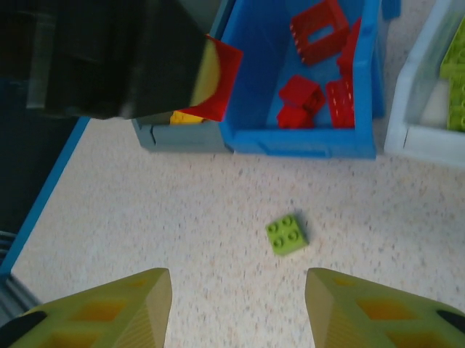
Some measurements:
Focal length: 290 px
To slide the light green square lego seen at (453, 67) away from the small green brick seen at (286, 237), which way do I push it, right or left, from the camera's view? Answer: right
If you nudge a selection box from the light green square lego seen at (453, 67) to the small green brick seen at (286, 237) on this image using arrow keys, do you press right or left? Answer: left
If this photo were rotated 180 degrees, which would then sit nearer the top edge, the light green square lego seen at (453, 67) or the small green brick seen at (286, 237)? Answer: the small green brick
